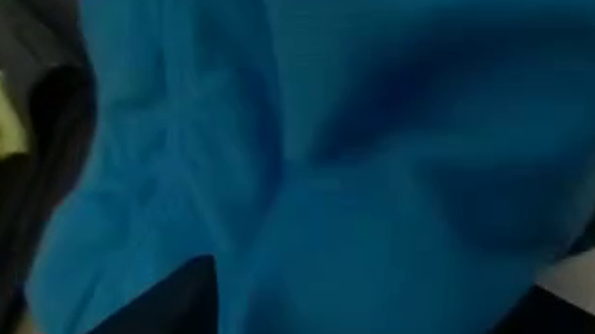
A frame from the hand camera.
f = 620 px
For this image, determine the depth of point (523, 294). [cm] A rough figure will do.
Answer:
Somewhere near 9 cm.
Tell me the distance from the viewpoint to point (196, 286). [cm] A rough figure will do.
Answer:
It's roughly 9 cm from the lens.
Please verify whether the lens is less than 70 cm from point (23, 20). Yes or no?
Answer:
yes
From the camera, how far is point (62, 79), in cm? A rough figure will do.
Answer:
It's about 38 cm away.
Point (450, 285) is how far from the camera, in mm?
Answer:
Somewhere near 85 mm.
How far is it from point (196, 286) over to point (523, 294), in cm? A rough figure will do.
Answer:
They're about 5 cm apart.
